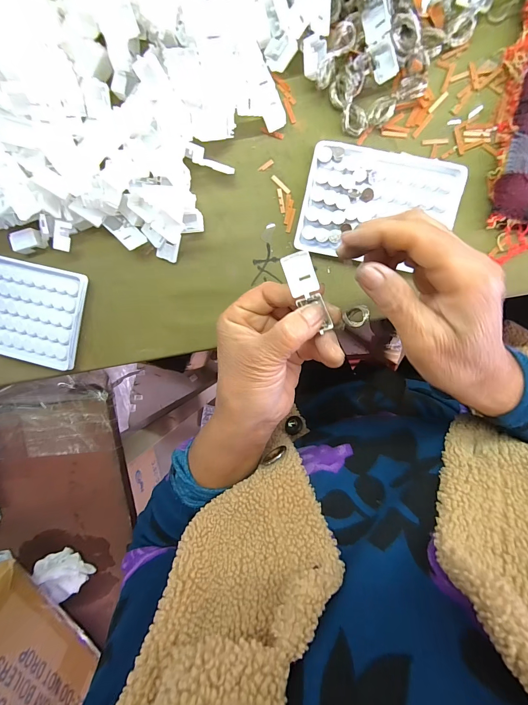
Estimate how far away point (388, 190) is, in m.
0.27
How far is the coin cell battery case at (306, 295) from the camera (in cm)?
21.1
